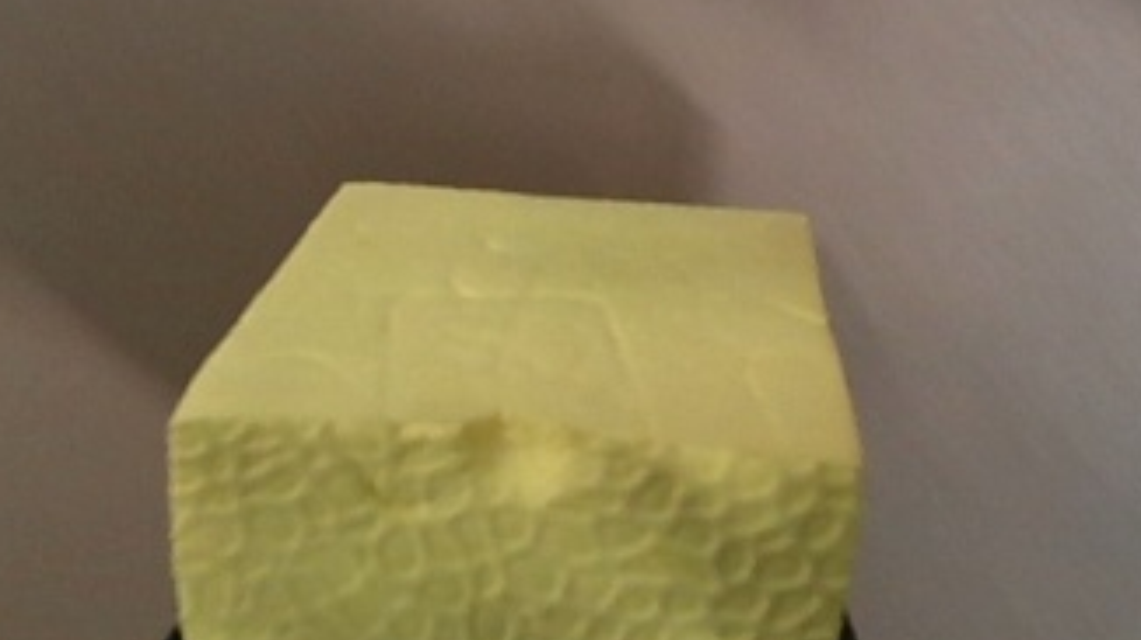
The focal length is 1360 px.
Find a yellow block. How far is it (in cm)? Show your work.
Location: (519, 449)
Edges: (176, 578), (848, 578)
Apparent size = 848 − 176 = 672 px
Real size ≈ 5.9 cm
Depth = focal length × real size ÷ apparent size = 1360 × 5.9 ÷ 672 = 11.9 cm
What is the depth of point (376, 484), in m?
0.12
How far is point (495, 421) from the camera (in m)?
0.12
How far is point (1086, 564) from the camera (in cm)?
20.7
